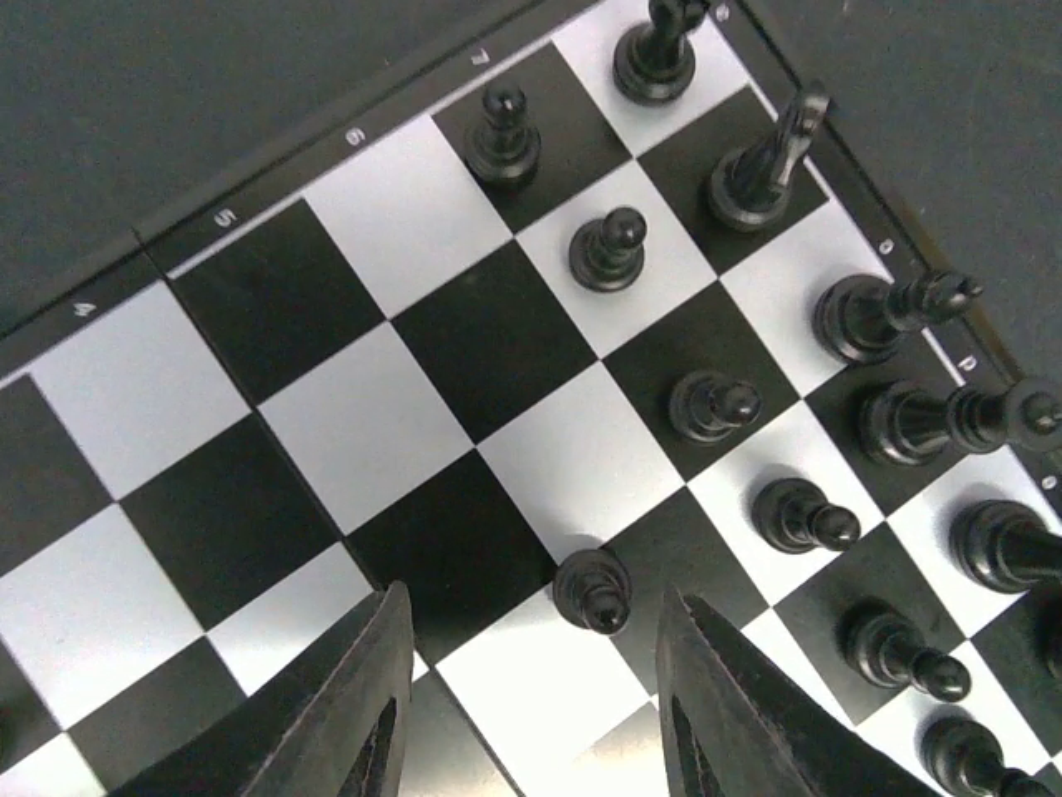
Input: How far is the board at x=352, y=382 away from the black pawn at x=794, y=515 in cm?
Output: 9.2 cm
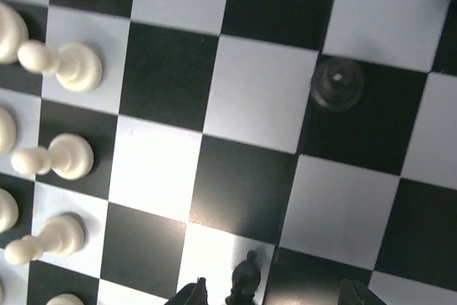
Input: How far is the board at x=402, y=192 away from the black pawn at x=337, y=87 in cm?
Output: 4.0 cm
